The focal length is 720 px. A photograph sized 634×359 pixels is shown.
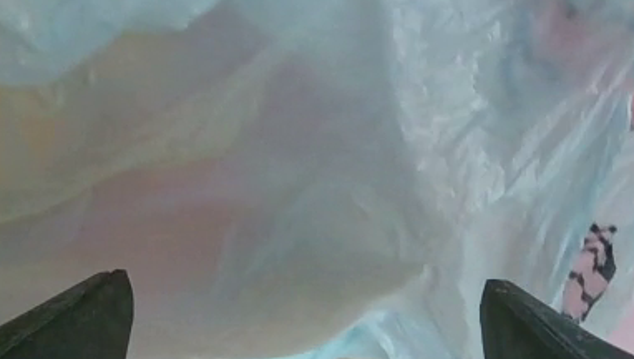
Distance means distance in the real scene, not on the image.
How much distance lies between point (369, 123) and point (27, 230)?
0.339ft

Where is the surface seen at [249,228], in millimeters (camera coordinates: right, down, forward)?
(-16, 12, 173)

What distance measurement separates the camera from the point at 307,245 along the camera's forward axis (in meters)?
0.17

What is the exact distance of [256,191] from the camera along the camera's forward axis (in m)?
0.17

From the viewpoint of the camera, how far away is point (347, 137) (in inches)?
5.82

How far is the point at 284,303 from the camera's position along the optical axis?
0.605 feet

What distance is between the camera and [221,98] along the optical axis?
15.0 centimetres

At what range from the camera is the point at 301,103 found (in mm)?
147

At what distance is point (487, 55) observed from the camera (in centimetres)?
13.1

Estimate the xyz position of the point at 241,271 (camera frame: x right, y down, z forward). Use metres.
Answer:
(-0.019, 0.023, 0.181)

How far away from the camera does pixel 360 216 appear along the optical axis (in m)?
0.16

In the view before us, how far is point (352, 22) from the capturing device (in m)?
0.13

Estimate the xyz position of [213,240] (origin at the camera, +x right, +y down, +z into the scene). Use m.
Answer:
(-0.026, 0.015, 0.178)
